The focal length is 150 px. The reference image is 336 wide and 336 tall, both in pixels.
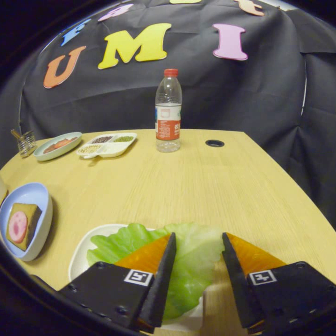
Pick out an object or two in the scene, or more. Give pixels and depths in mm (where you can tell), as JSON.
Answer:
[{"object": "bowl", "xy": [41, 219]}, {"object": "bottle", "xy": [169, 112], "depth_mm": 327}, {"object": "leafy greens", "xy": [191, 262], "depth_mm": 116}, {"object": "white tray", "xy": [81, 254]}, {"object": "table", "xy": [205, 186], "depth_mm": 256}]

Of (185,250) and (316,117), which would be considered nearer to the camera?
(185,250)

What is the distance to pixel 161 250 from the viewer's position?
111 millimetres

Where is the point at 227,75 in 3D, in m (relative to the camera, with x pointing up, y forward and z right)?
(0.492, 0.520, 0.233)

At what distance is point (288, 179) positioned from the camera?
247mm

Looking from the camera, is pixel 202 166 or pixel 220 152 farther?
pixel 220 152

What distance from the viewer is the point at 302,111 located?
1.542 feet

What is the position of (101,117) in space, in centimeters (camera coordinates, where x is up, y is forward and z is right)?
(28.9, 67.5, -36.0)

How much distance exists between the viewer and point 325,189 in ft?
1.241

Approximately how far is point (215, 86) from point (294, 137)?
504mm

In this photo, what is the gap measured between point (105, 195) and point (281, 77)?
0.853 metres

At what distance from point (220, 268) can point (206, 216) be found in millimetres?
90

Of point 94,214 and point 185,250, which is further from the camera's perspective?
point 94,214

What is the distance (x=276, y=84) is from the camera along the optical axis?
1.518ft

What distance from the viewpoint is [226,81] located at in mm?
540

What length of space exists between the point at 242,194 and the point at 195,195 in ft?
0.264

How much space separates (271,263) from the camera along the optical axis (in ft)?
0.207

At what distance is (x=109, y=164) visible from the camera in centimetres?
35.5
